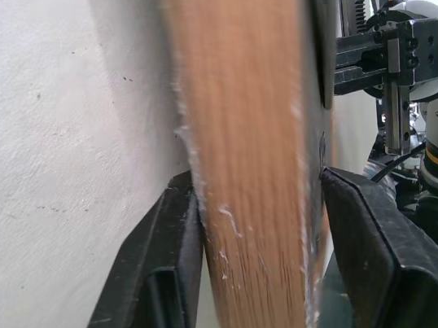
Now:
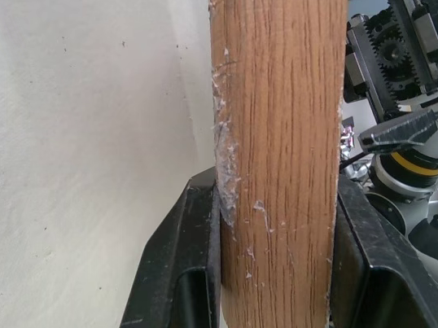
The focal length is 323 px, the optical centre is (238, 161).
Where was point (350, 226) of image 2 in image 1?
on the gripper
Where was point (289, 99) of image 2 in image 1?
moved
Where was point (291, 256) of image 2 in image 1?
moved
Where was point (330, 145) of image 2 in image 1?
moved
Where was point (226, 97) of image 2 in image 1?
moved
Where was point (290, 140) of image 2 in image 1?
moved
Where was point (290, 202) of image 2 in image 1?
moved
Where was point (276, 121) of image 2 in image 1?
moved
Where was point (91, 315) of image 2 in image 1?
hidden
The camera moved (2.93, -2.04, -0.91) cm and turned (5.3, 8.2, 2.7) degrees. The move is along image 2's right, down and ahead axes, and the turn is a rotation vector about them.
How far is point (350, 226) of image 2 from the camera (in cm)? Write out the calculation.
Match in image 1: it moves with the camera, so can't triangulate
Depth ≈ 6.7 cm
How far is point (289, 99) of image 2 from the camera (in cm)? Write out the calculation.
Match in image 1: it moved, so can't triangulate
Depth ≈ 6.3 cm
